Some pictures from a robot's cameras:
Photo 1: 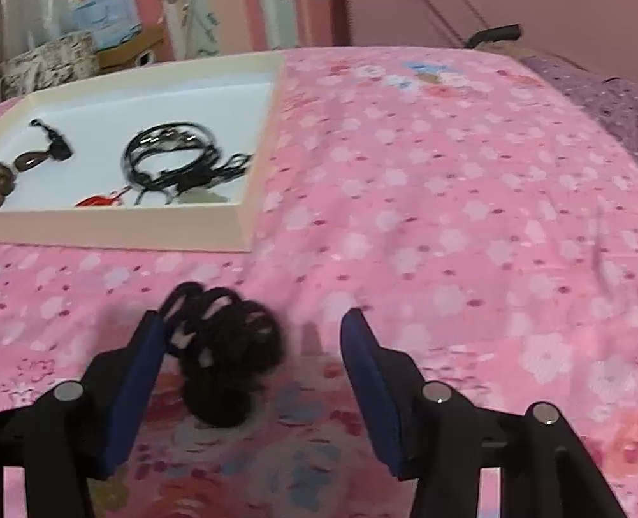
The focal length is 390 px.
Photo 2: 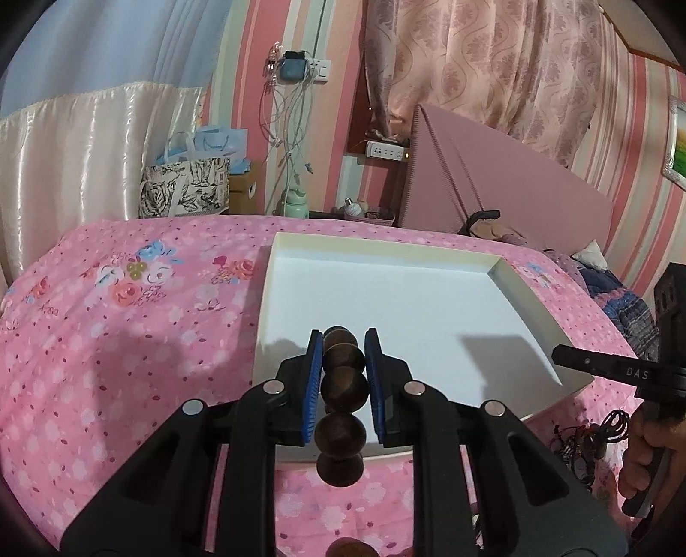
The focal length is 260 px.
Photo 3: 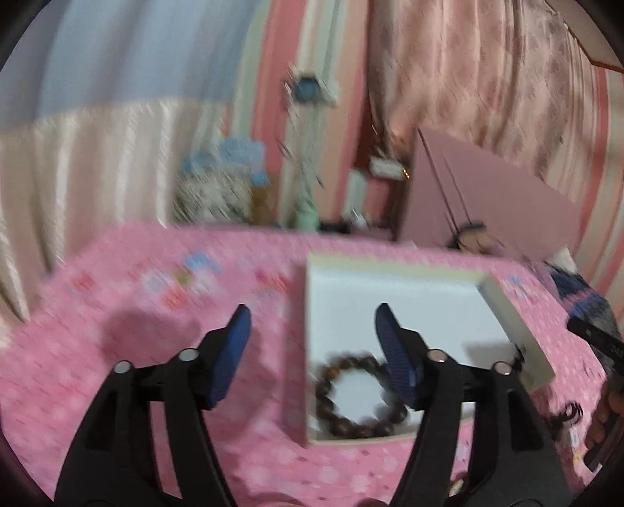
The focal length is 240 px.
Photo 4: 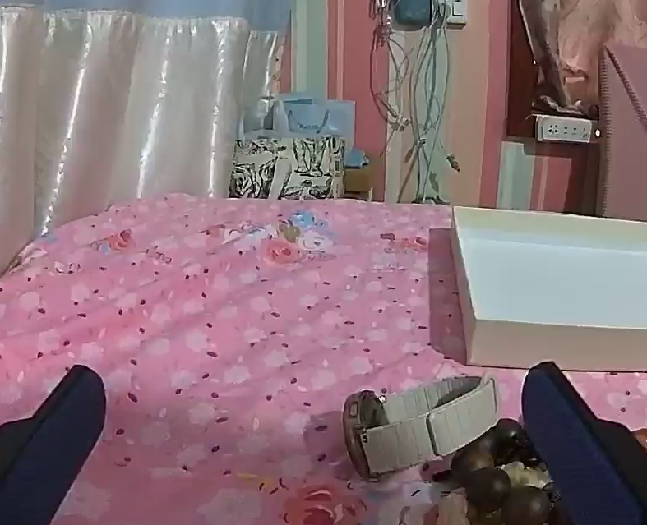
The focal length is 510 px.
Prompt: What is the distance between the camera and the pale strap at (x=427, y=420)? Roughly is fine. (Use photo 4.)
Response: 20 centimetres

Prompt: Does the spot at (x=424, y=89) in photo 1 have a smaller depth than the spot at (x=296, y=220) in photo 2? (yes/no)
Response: yes

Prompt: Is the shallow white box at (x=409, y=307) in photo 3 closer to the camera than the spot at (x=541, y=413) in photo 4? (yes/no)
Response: no

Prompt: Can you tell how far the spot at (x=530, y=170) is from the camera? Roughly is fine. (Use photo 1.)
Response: 24 centimetres

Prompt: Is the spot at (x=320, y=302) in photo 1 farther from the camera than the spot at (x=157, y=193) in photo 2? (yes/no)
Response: no

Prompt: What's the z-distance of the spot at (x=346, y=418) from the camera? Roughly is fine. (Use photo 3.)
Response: 16 centimetres

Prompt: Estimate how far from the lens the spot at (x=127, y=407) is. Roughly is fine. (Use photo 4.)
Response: 25 centimetres

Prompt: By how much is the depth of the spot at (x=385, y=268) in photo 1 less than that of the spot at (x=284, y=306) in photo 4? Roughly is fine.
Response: 18 centimetres

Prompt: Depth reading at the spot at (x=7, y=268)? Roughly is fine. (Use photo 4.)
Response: 42 centimetres

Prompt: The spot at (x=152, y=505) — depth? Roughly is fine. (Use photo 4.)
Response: 19 centimetres

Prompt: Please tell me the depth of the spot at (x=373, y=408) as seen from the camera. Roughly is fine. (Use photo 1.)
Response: 9 centimetres

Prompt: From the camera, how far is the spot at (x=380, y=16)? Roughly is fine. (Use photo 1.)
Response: 83 centimetres

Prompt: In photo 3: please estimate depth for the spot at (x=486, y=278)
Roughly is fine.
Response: 34 centimetres

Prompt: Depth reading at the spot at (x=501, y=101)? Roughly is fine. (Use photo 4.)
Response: 114 centimetres

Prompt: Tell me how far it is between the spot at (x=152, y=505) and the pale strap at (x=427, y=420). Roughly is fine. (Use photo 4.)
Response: 12 centimetres

